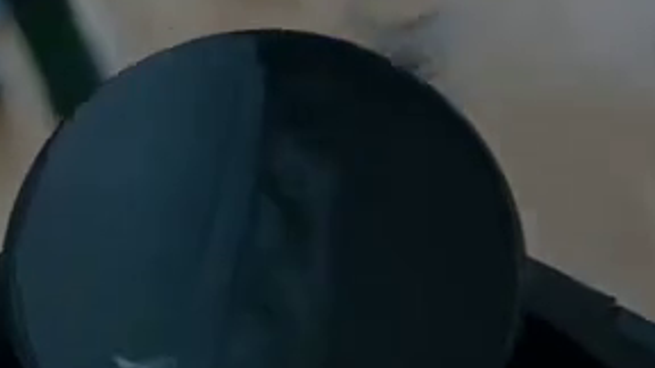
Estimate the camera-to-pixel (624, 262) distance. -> Approximately 11.0in.
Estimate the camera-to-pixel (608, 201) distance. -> Approximately 11.5in.
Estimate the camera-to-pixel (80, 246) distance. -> Approximately 2.6in.
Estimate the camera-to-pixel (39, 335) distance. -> Approximately 2.5in.
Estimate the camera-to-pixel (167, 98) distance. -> Approximately 3.0in.
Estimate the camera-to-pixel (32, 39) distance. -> Approximately 11.2in.
